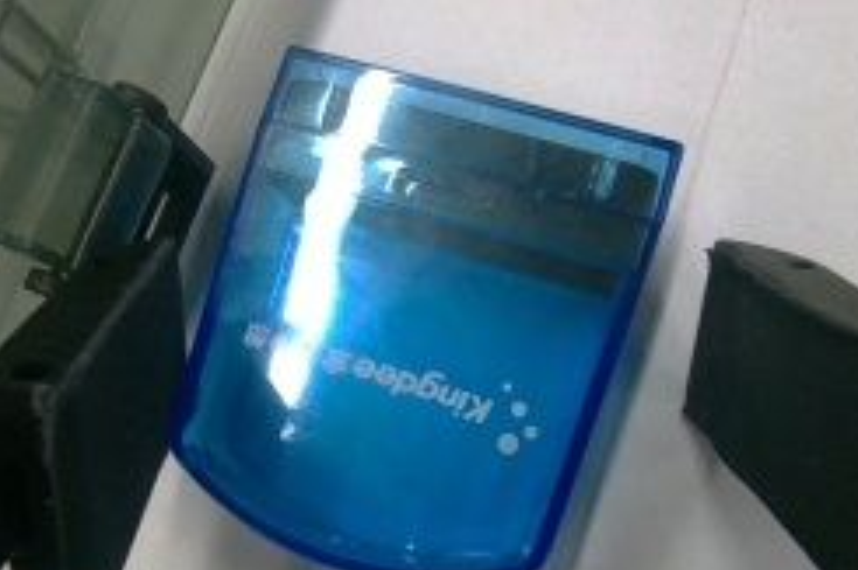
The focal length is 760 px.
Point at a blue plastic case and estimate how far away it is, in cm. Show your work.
Position in the image: (450, 211)
Edge pixels: (344, 568), (483, 95)
Size in pixels = √((483 − 344)² + (568 − 95)²) = 493 px
True size ≈ 5.8 cm
Depth = focal length × true size / size in pixels = 760 × 5.8 / 493 = 8.9 cm
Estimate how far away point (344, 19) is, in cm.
11.8
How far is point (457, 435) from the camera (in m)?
0.086
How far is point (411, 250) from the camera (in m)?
0.090
